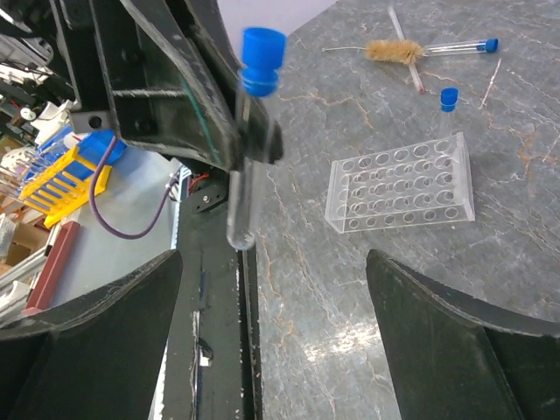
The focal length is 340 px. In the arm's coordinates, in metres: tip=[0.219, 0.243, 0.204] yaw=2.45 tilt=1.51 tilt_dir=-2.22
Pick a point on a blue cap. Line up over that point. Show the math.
Blue cap: at (263, 48)
Where the gripper would land: (396, 352)
Error right in the picture ≈ 0.040 m (measured parallel to the ground, though from here the point appears left of the landing spot)
Error up in the picture ≈ 0.024 m
Picture right, in the arm's axes = (cos(yaw), sin(yaw)) = (cos(2.45), sin(2.45)) = (-0.770, 0.638)
Picture up, in the arm's axes = (-sin(yaw), cos(yaw)) = (-0.638, -0.770)
Move = error right · picture right + error up · picture up = 0.040 · (-0.770, 0.638) + 0.024 · (-0.638, -0.770) = (-0.046, 0.007) m
New position = tip + move = (0.219, 0.243) + (-0.046, 0.007) = (0.173, 0.250) m
Distance to move = √((-0.046)² + 0.007²) = 0.047 m
Already lined up (within 0.02 m)? 0.047 ≥ 0.02, so no
